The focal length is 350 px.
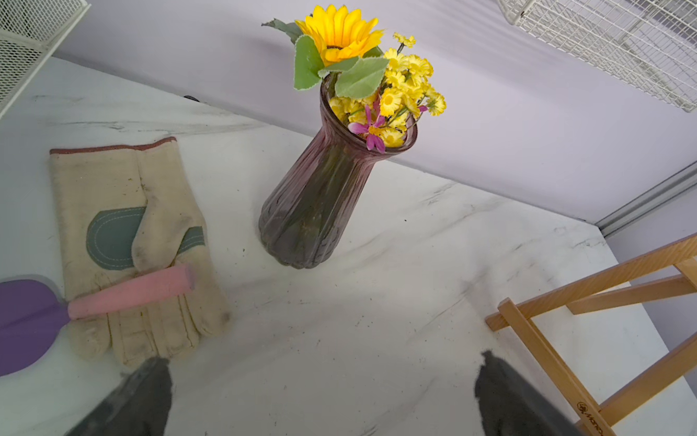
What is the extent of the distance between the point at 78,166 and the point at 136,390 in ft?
1.288

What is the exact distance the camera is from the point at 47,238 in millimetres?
333

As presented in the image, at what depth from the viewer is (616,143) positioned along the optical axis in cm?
69.4

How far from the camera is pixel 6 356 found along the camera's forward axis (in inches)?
10.94

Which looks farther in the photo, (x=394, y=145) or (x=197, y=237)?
(x=197, y=237)

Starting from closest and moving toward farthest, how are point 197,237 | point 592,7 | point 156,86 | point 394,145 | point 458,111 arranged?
point 394,145 < point 197,237 < point 592,7 < point 156,86 < point 458,111

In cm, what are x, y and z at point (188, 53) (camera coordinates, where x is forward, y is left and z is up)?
(48.2, 23.3, 22.5)

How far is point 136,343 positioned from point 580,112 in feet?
2.383

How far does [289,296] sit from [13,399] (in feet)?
0.805

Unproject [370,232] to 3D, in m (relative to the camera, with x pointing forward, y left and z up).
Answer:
(0.533, -0.031, -0.018)

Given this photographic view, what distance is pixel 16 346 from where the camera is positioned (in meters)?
0.283

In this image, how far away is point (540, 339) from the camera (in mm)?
488

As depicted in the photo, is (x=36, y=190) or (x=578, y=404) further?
(x=578, y=404)

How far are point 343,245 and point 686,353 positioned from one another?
0.415m

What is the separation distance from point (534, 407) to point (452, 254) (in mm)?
523

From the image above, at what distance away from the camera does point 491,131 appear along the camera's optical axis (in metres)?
0.645

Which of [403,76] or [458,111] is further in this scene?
[458,111]

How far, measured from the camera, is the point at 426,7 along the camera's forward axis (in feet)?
1.510

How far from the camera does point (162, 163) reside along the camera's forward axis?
1.363ft

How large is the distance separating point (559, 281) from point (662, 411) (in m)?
0.220

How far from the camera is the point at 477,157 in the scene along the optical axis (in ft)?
2.289

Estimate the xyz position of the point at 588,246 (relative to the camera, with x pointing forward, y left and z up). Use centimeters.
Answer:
(79.7, -51.5, -5.3)

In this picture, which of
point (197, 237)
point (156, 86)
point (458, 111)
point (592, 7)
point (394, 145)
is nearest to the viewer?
point (394, 145)
